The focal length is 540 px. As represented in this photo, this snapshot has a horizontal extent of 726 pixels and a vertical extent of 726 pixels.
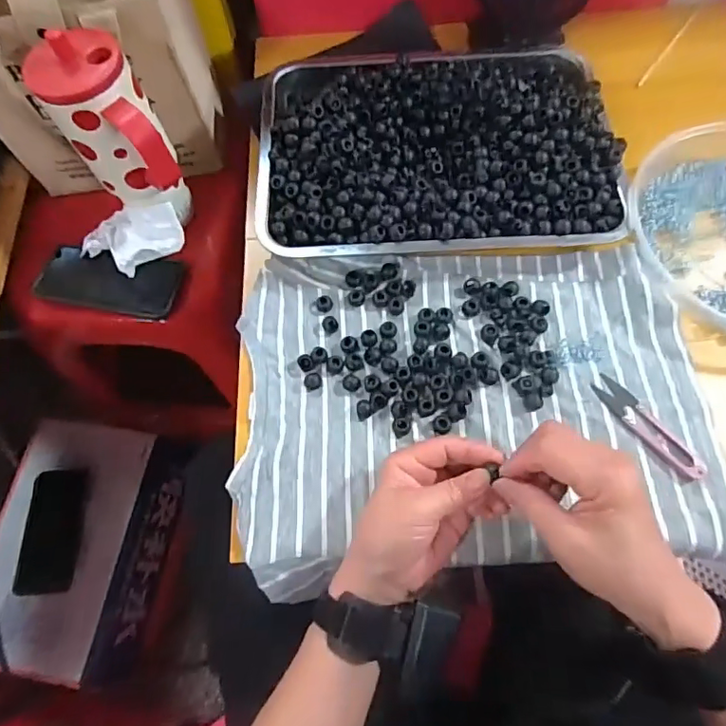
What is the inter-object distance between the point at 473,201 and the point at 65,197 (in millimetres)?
559

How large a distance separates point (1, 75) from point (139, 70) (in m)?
0.127

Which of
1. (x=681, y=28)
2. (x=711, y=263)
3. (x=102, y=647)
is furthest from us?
(x=102, y=647)

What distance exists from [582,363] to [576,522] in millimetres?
181

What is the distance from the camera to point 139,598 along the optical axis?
0.813m

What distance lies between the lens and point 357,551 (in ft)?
1.266

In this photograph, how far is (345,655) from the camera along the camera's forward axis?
14.72 inches

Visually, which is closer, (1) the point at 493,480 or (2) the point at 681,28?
(1) the point at 493,480

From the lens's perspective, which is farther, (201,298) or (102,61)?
(201,298)

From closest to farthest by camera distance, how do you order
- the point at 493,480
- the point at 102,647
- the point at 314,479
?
the point at 493,480 < the point at 314,479 < the point at 102,647

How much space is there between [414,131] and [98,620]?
73.0cm

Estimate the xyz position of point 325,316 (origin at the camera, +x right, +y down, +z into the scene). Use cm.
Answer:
(-3.5, -4.5, 49.4)

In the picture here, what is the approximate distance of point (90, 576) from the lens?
0.754 m

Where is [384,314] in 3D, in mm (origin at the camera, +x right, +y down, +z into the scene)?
(20, -46, 492)

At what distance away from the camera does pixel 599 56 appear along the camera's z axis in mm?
595

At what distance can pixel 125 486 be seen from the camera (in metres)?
0.799

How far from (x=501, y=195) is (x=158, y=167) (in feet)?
1.050

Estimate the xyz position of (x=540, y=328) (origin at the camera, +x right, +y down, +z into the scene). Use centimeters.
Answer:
(15.7, -3.2, 47.3)

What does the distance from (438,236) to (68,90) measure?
35.4 centimetres

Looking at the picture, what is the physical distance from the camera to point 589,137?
19.34 inches

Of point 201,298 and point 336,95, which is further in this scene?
point 201,298

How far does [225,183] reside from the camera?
67.9 centimetres

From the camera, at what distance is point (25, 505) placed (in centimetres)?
78.9
